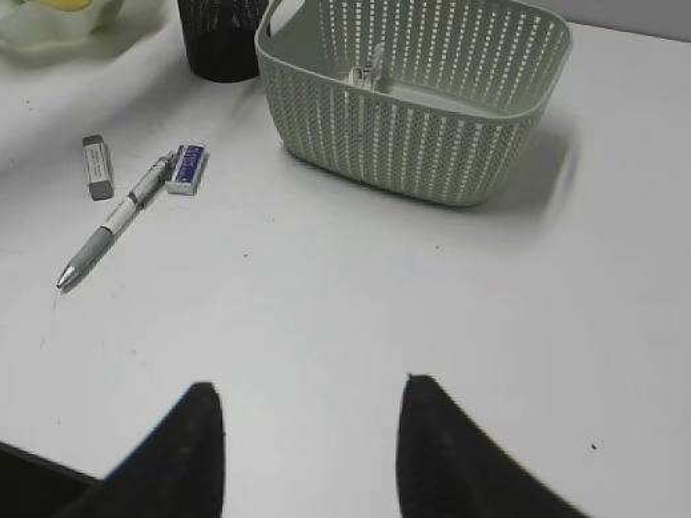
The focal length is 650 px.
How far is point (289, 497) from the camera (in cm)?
33.9
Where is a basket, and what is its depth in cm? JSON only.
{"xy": [471, 67], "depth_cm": 52.0}
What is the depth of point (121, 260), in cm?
44.4
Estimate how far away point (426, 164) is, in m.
0.435
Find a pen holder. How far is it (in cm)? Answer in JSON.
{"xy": [220, 27], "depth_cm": 53.9}
